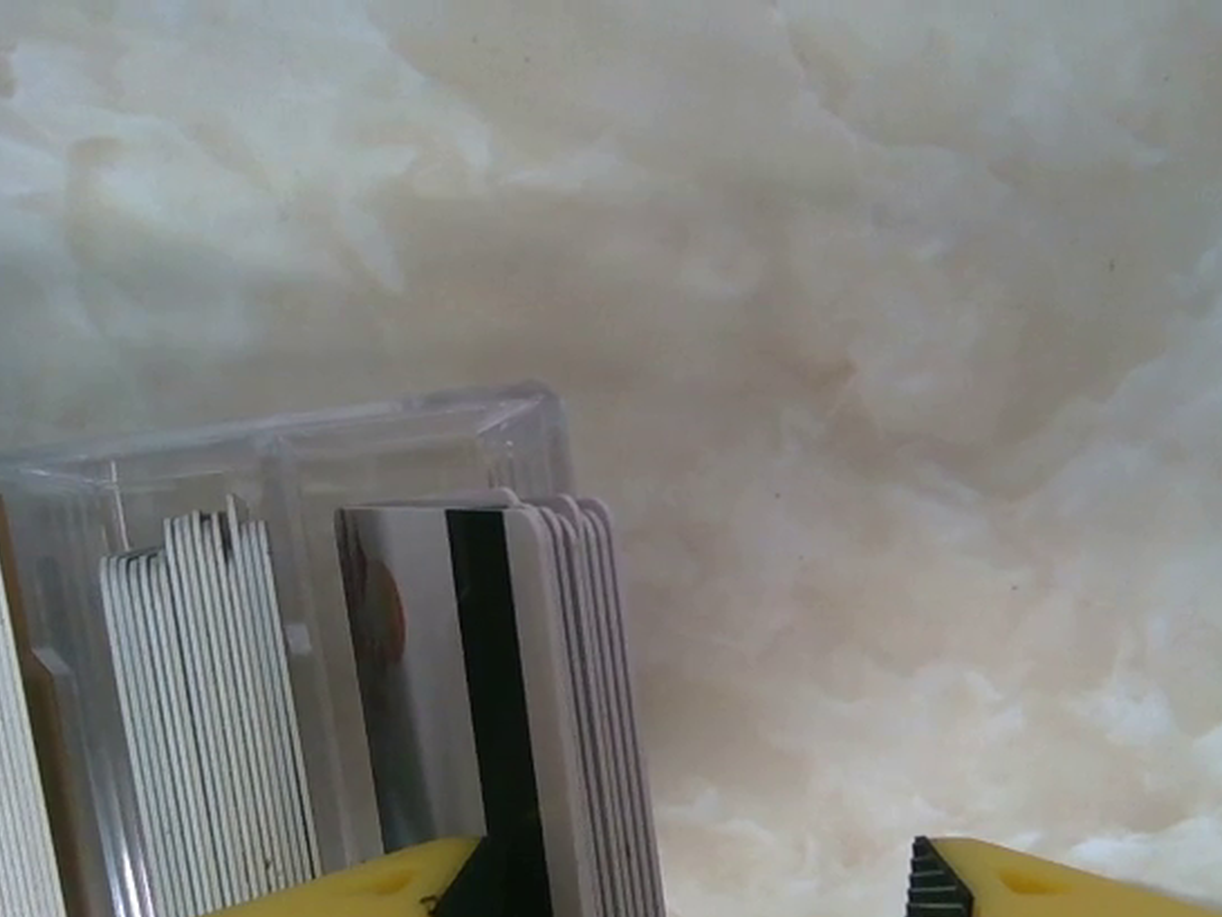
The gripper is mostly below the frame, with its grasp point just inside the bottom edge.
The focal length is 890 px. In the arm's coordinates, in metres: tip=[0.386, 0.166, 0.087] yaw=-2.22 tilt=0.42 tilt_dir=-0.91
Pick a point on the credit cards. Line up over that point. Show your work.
Credit cards: at (559, 740)
Where the gripper would land: (660, 712)
Gap right in the image ≈ -0.015 m
Gap up in the image ≈ 0.017 m, ignoring height (the point only appears below the landing spot because of the viewpoint)
Image right, in the arm's axes = (cos(yaw), sin(yaw)) = (cos(-2.22), sin(-2.22)) = (-0.605, -0.797)
Image up, in the arm's axes = (-sin(yaw), cos(yaw)) = (0.797, -0.605)
Move = gap right × image right + gap up × image up = -0.015 × (-0.605, -0.797) + 0.017 × (0.797, -0.605) = (0.023, 0.002) m
New position = tip + move = (0.386, 0.166) + (0.023, 0.002) = (0.409, 0.168) m
Distance to move = √(0.023² + 0.002²) = 0.023 m
Lined up before the move (within 0.02 m)? 0.023 ≥ 0.02, so no
